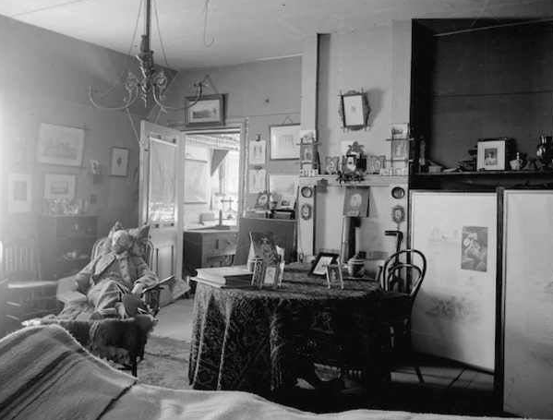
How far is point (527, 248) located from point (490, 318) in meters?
1.34

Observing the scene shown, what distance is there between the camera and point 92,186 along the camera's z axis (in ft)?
19.9

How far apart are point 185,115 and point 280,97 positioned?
1.59 metres

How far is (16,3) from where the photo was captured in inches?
174

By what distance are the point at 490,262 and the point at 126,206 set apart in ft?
15.2

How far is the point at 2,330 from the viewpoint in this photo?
443 cm

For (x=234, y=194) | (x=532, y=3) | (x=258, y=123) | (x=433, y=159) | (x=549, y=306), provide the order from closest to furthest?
1. (x=549, y=306)
2. (x=532, y=3)
3. (x=433, y=159)
4. (x=258, y=123)
5. (x=234, y=194)

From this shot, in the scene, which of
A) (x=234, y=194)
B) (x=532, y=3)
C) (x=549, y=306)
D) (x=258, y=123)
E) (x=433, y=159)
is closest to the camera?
(x=549, y=306)

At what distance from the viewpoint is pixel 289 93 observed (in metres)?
6.23

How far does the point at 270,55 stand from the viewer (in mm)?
6242

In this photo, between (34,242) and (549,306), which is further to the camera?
(34,242)

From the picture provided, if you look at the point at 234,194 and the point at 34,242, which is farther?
the point at 234,194

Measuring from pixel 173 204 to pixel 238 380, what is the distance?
431 centimetres

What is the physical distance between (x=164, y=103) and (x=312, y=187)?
9.97 feet

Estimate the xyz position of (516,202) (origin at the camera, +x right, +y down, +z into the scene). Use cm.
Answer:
(164, -5, 335)

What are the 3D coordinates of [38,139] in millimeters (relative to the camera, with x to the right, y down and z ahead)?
(-2758, -811, 5307)

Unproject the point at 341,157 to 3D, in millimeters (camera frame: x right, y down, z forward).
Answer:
(723, -595, 5373)

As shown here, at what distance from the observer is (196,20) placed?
498 cm

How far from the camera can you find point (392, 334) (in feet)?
12.3

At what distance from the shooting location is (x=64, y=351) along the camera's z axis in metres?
1.37

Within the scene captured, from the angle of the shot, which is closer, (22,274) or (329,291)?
(329,291)

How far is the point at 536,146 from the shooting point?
4866 millimetres

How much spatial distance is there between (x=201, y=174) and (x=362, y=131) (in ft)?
14.6
